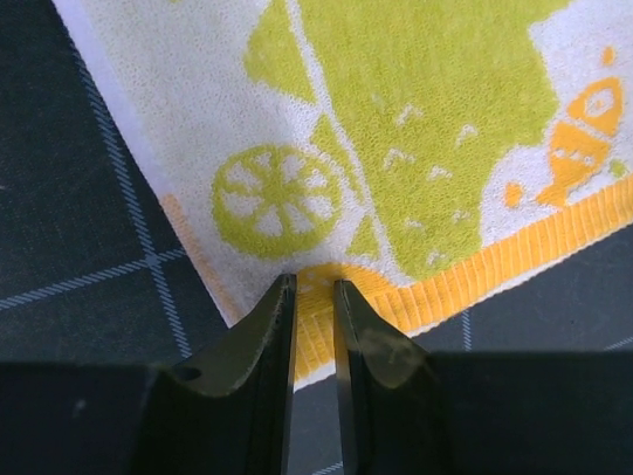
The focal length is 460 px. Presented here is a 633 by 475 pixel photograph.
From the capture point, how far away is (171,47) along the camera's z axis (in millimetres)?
118

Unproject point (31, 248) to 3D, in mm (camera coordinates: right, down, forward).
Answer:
(-79, 3, 127)

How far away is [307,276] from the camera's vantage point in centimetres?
14.9

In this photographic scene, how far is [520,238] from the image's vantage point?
167mm

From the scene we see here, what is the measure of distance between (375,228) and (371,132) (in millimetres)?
31

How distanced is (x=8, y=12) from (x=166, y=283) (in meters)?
0.08

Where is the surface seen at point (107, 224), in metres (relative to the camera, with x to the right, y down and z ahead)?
(-0.060, -0.004, 0.131)

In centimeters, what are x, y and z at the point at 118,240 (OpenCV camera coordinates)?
(-5.7, 0.1, 13.4)

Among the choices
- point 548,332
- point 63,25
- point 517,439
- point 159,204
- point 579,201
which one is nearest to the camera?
point 517,439

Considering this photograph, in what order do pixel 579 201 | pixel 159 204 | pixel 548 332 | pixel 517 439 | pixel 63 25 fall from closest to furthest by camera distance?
pixel 517 439 < pixel 63 25 < pixel 159 204 < pixel 579 201 < pixel 548 332

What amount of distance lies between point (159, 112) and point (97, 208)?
33mm

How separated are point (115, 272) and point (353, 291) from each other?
7.1cm

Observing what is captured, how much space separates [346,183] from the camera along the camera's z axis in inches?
5.61

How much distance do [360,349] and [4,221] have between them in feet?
0.34

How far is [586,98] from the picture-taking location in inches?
6.27

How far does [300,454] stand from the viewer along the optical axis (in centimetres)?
18.0

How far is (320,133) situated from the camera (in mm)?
135

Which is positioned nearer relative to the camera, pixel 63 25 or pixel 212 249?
pixel 63 25

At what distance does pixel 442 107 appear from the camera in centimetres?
14.4

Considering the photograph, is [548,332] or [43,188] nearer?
[43,188]

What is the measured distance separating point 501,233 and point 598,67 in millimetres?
67

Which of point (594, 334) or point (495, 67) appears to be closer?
point (495, 67)

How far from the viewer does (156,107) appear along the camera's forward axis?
122 mm
